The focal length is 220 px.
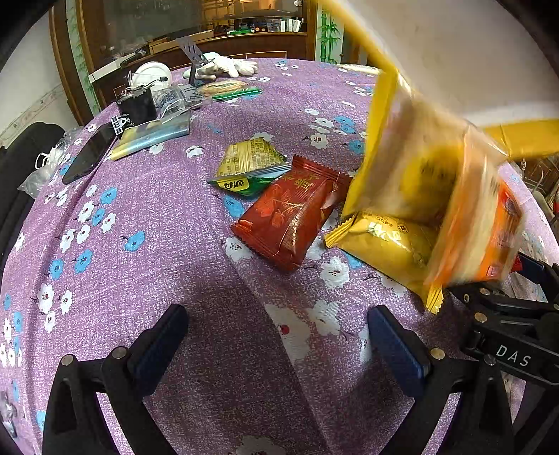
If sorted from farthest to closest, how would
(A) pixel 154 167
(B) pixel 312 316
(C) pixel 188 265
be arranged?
1. (A) pixel 154 167
2. (C) pixel 188 265
3. (B) pixel 312 316

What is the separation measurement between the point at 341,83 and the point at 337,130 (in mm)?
235

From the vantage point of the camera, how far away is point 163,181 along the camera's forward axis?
174 millimetres

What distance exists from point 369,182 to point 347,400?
0.352ft

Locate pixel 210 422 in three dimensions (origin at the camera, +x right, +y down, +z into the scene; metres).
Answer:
(-0.034, 0.095, 0.071)

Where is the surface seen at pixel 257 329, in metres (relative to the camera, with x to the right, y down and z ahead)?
(-0.011, 0.053, 0.104)

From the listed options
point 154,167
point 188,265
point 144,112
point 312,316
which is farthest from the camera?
point 144,112

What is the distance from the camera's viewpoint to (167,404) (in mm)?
74

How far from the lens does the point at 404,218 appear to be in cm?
10.8

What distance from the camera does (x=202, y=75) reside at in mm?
358

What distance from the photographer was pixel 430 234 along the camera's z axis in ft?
0.342

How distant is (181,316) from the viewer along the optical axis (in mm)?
95

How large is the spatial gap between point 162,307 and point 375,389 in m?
0.127

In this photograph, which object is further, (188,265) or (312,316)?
(188,265)

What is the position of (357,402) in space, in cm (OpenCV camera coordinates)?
(3.9, 8.5, 7.6)

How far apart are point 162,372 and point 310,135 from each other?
230 millimetres

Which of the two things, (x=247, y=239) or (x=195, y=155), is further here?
(x=195, y=155)

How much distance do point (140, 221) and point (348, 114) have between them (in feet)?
0.906

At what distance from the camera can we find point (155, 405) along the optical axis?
0.072 meters

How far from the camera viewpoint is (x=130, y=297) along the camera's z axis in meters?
0.110

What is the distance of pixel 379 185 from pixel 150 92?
1.101 ft

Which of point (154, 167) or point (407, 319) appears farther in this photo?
point (154, 167)

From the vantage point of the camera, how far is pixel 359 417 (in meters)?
0.071
